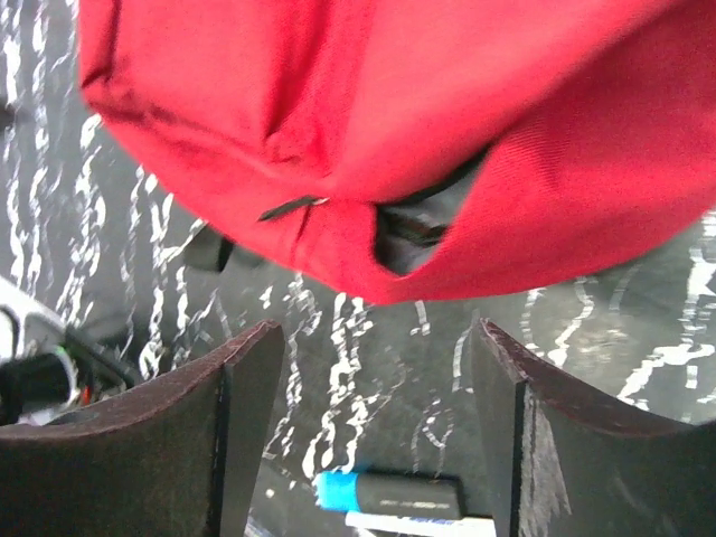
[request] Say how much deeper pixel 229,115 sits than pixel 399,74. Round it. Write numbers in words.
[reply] four inches
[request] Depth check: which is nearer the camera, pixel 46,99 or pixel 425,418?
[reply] pixel 425,418
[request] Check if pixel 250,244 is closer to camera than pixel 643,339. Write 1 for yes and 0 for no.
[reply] 0
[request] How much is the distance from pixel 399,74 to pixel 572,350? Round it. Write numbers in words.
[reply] seven inches
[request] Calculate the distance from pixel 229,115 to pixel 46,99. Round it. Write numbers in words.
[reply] thirteen inches
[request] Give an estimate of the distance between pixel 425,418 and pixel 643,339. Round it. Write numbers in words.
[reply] five inches
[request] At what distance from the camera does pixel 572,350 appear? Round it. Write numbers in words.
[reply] ten inches
